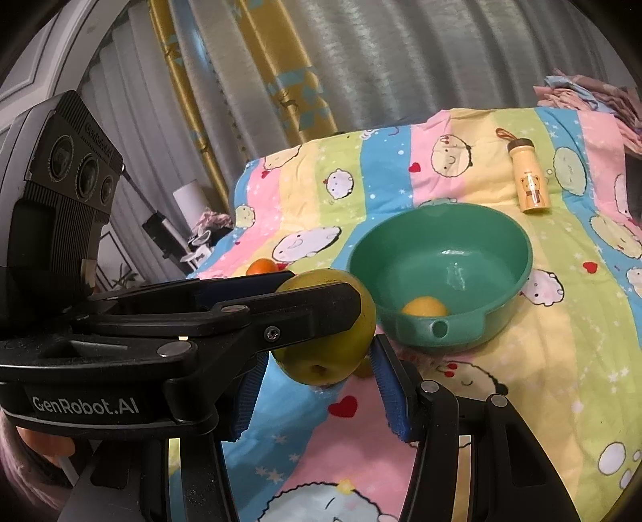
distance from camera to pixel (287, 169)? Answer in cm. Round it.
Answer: Somewhere near 65 cm.
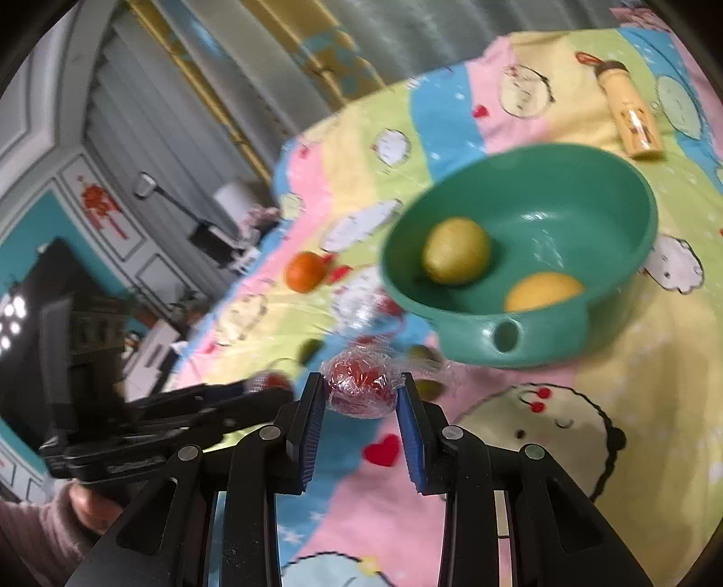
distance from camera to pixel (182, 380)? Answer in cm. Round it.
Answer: Somewhere near 46 cm.
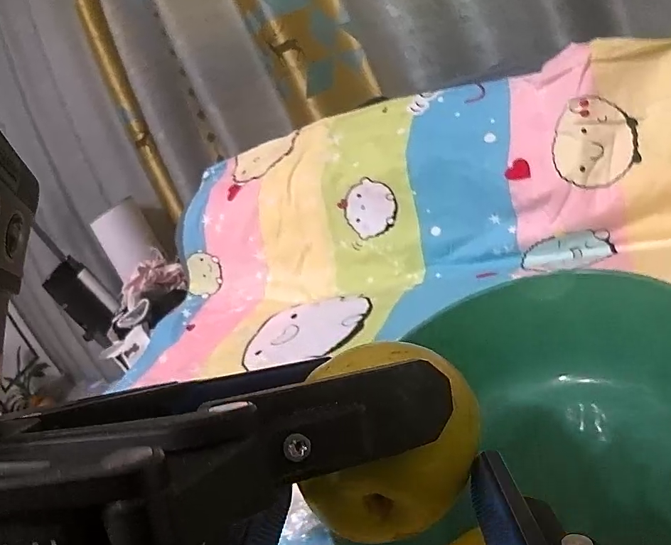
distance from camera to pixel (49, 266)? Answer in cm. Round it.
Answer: Somewhere near 173 cm.
